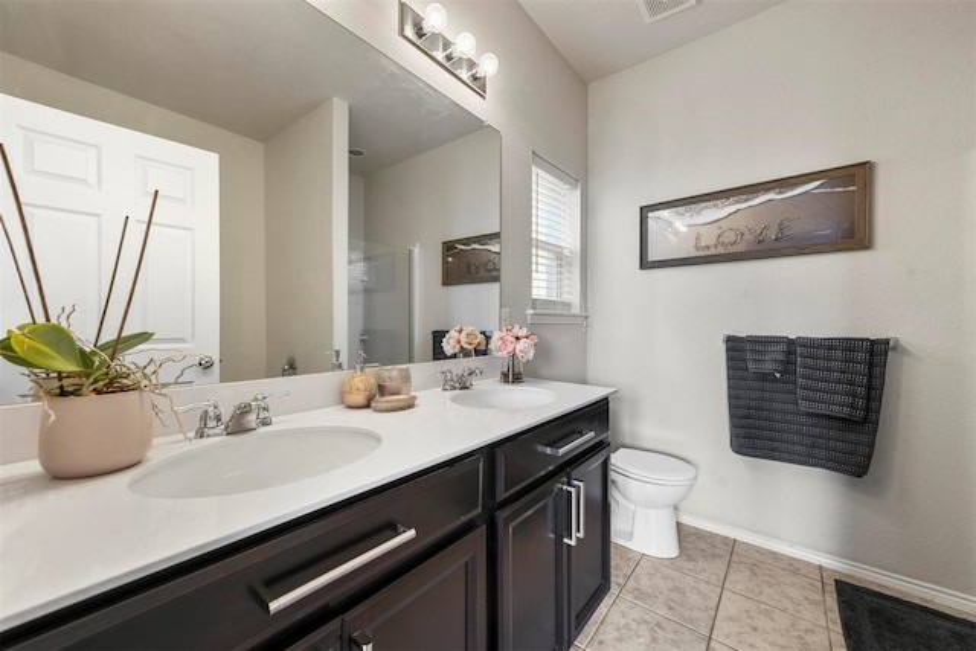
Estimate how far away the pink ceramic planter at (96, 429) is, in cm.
63.8
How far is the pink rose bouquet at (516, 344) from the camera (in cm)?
165.9
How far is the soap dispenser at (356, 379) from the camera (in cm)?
118.0
